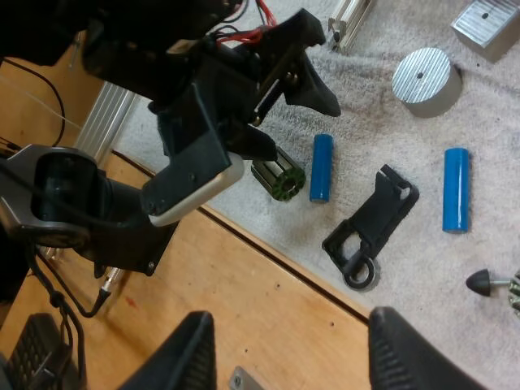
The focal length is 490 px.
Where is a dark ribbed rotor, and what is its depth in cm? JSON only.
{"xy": [278, 179], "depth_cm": 46.7}
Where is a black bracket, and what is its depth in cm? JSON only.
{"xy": [370, 227], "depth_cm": 41.4}
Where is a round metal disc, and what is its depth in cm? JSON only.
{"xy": [426, 76], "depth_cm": 40.4}
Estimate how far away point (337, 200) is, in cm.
45.9
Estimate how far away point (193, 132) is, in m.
0.323
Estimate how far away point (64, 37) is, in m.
0.279
